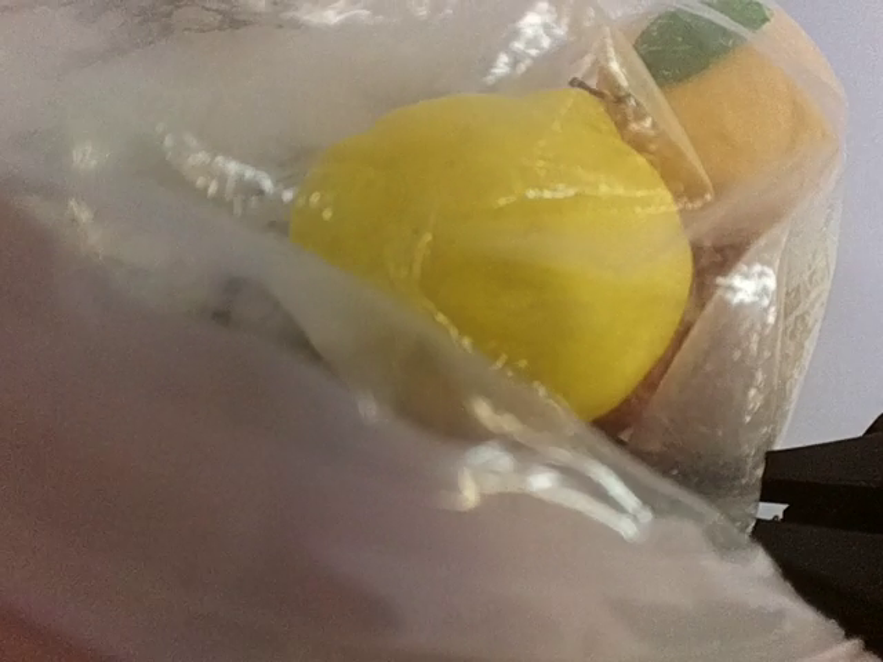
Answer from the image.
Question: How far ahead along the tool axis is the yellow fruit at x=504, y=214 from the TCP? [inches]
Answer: 0.8 inches

